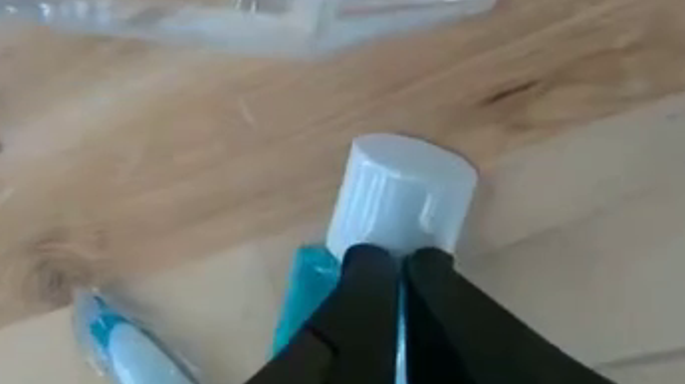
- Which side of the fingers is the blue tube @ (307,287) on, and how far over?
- 16 millimetres to the left
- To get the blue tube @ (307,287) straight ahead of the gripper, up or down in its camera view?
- down
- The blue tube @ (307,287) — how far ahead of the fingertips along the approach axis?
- 12 millimetres
